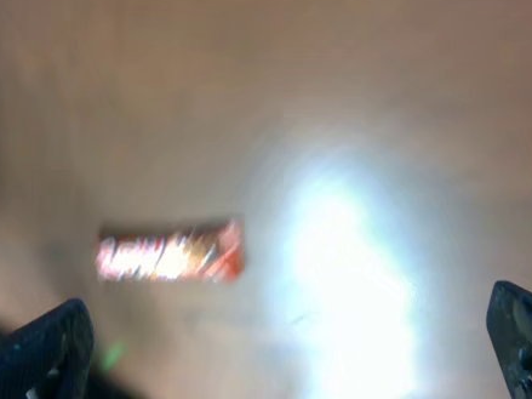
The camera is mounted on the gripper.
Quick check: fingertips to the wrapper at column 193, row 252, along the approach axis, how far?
24.8 centimeters.
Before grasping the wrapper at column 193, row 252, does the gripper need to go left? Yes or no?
Yes.
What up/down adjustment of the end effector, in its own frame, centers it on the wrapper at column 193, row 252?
Down 15.4 centimeters.
